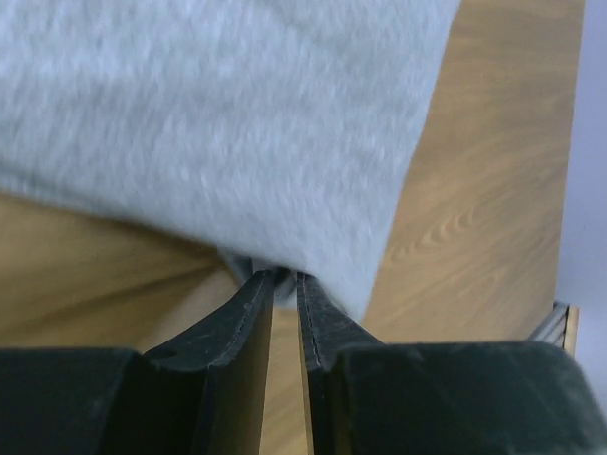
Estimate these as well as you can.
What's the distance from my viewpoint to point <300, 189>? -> Roughly 161 millimeters.
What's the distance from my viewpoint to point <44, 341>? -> Roughly 124 millimeters.
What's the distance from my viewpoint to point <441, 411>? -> Roughly 30 millimeters.
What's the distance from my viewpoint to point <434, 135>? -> Roughly 262 millimeters.
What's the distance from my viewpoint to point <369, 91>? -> Roughly 183 millimeters.
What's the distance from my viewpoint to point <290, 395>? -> Roughly 205 millimeters.
